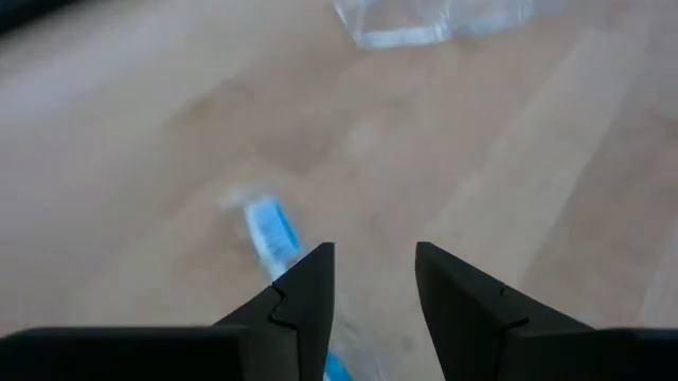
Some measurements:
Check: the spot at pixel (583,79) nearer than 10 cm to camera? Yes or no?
No.
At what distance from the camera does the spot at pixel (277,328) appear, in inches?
The distance from the camera to the spot at pixel (277,328) is 2.2 in.
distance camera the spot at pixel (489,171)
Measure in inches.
The spot at pixel (489,171) sits 7.1 in from the camera.
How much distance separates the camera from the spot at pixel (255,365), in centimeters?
The estimated depth of the spot at pixel (255,365) from the camera is 4.0 cm.
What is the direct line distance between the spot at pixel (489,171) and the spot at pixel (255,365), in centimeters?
The spot at pixel (489,171) and the spot at pixel (255,365) sit about 17.0 cm from each other.
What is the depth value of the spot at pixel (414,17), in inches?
The spot at pixel (414,17) is at a depth of 9.3 in.
